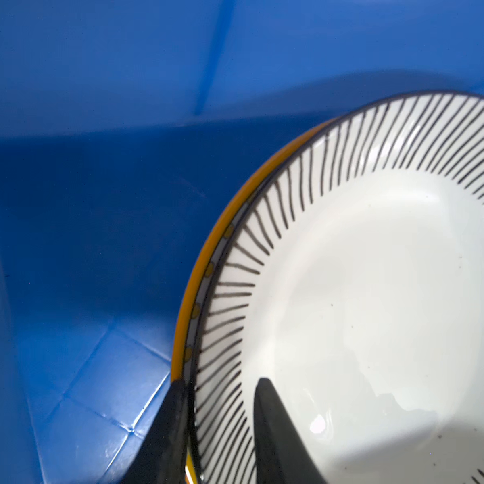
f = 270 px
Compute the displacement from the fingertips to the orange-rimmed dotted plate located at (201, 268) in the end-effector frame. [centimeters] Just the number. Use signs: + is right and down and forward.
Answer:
[-0.5, -4.0, +1.5]
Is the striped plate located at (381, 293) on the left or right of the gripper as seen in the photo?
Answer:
right
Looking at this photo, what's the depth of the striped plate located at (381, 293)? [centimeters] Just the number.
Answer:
12.9
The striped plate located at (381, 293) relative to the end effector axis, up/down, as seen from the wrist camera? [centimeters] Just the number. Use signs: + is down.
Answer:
-0.9
